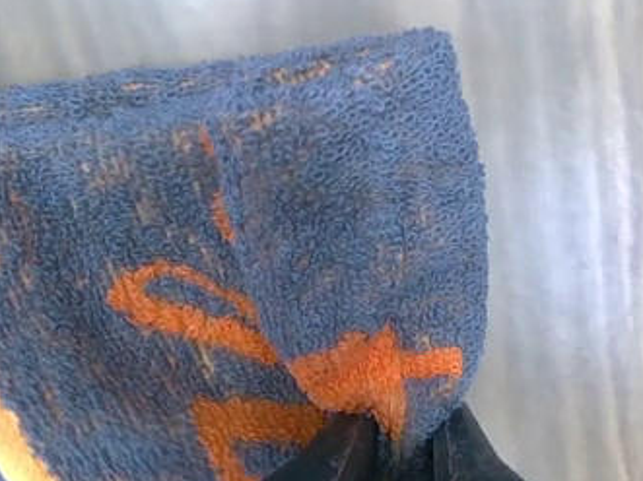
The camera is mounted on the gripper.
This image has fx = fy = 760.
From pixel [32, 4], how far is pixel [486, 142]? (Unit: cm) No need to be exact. Somewhere around 8cm.
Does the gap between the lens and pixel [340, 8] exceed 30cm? No.
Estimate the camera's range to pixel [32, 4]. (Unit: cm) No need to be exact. Estimated at 14cm.
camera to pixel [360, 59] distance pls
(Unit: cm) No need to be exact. Estimated at 14cm.
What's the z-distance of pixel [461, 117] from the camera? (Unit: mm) Looks like 137mm.
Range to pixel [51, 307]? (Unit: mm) Maybe 141mm.
